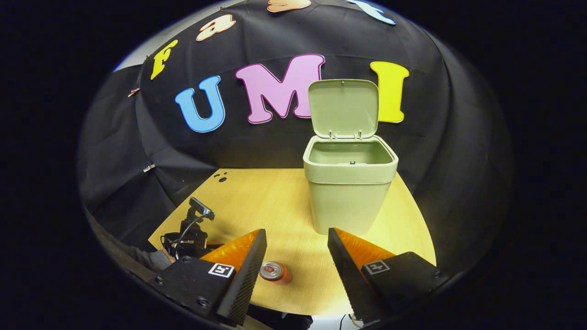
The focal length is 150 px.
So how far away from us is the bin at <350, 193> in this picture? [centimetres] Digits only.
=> 28.0
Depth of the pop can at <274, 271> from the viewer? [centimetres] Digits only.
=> 22.0
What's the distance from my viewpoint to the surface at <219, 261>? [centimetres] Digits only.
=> 7.7
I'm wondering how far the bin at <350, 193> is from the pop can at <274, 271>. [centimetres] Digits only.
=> 23.7
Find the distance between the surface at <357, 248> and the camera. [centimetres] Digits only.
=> 9.5
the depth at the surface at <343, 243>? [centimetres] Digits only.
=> 10.8
